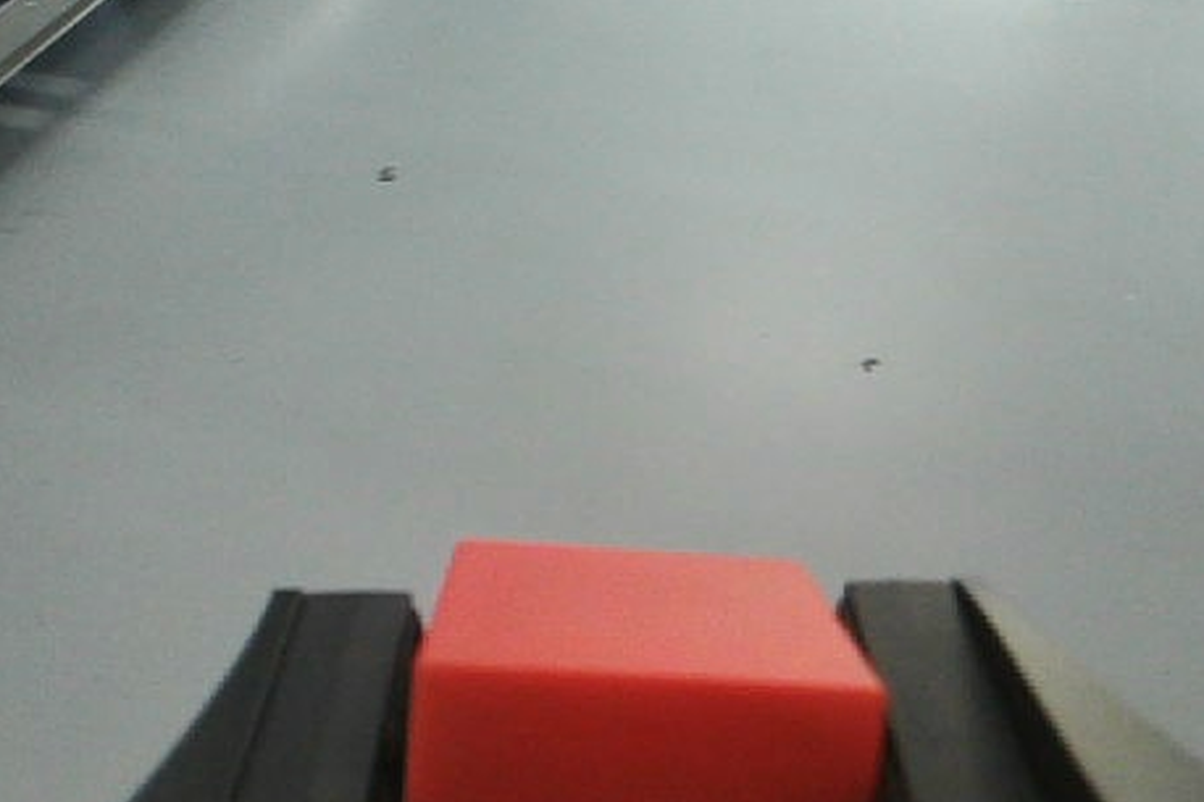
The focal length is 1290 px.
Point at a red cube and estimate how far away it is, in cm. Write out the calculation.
Location: (650, 729)
Endpoints: (408, 767), (879, 767)
Apparent size = 879 - 408 = 471 px
True size ~ 3.5 cm
Depth = focal length * true size / apparent size = 1290 * 3.5 / 471 = 9.6 cm
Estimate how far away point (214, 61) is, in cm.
210.7
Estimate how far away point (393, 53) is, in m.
2.085
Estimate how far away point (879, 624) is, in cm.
11.1
